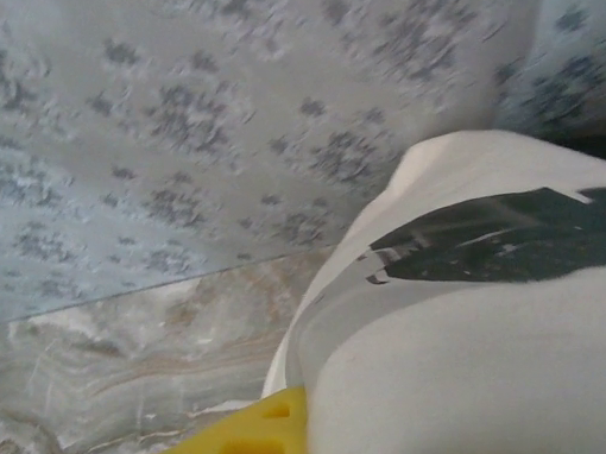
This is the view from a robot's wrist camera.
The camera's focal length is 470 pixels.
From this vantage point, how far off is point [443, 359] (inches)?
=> 2.7 in
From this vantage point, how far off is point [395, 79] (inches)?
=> 8.3 in
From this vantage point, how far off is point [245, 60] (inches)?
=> 7.8 in
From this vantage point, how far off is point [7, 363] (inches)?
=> 17.9 in
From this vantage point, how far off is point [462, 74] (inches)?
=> 8.2 in
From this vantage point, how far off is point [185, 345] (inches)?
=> 14.8 in
